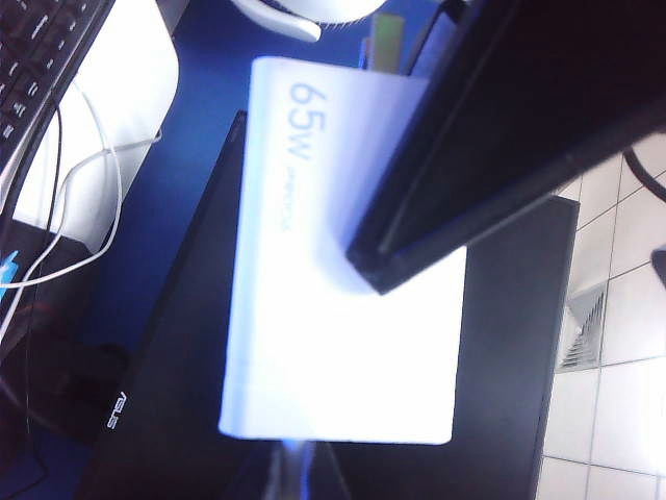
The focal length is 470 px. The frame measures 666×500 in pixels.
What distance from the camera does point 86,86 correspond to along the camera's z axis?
1.488 ft

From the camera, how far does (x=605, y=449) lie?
244.4cm

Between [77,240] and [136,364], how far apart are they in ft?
0.568

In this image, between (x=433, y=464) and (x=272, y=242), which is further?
(x=433, y=464)

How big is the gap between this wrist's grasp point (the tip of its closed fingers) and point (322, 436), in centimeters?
0.6

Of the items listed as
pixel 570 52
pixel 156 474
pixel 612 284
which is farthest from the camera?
pixel 612 284

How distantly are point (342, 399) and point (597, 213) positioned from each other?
3.561 metres

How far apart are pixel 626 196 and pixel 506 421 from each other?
3.033 metres

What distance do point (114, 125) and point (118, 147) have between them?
0.087 feet

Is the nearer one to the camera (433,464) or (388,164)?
(388,164)

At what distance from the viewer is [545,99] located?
3.47 inches

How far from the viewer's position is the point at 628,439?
2.304 metres

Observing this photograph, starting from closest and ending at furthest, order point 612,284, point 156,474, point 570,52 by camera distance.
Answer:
point 570,52, point 156,474, point 612,284

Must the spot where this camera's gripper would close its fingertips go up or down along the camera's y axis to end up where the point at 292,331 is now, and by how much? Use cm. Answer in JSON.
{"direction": "up", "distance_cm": 2.1}

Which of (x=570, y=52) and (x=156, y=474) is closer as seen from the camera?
(x=570, y=52)

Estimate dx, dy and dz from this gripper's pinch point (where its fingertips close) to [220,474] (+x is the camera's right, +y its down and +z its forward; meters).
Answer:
(-0.093, 0.157, 0.314)

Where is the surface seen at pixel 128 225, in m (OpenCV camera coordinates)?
(-0.279, -0.030, 0.631)

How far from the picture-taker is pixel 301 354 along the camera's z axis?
3.68 inches

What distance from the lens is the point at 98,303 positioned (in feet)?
1.973

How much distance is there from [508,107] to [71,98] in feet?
1.497

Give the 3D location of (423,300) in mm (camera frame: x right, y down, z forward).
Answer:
(17, 11, 98)

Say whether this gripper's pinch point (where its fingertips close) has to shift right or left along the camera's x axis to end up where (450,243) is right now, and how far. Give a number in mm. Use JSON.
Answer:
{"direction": "right", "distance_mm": 31}

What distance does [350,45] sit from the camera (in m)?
0.731

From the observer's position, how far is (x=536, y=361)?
439mm

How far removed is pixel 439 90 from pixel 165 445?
16.56 inches

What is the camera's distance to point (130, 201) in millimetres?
641

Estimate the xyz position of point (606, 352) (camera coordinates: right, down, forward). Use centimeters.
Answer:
(150.8, 58.8, 268.7)
